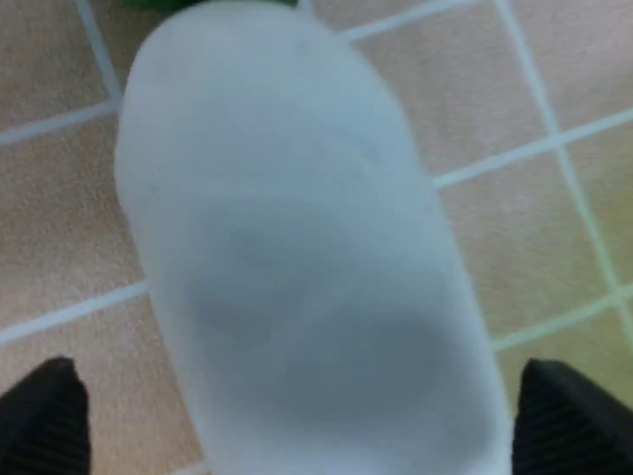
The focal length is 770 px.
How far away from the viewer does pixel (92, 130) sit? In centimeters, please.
16.2 cm
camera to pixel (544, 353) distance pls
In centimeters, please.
17.7 cm
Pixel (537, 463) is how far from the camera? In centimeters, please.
11.3 cm
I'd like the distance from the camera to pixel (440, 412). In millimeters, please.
111 mm
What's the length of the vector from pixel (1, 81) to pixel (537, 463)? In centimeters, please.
12.5 cm
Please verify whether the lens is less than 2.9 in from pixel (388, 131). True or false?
False
